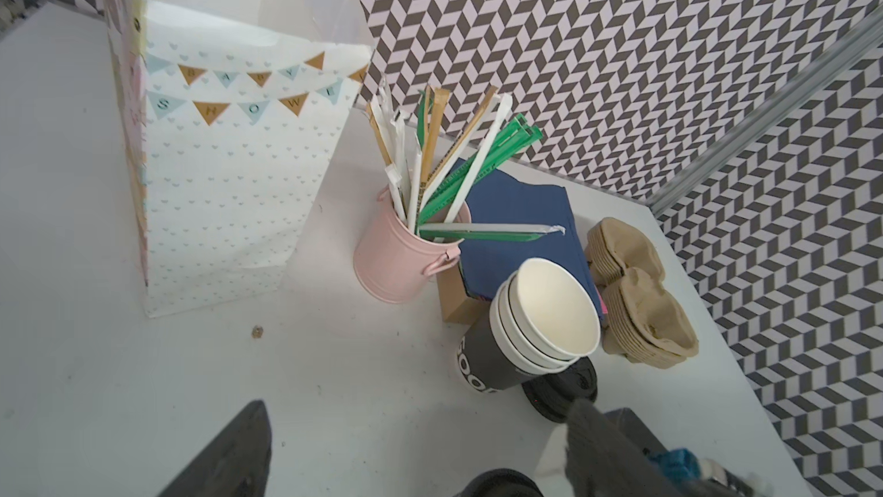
1. The bag at (x=239, y=39) is to the right of the end effector, true? Reply YES or NO.
NO
2. Determine how far the end effector tips are from the cup at (x=396, y=260). Give it in meters. Use a full sentence.
The gap between the jaw tips and the cup at (x=396, y=260) is about 0.295 m.
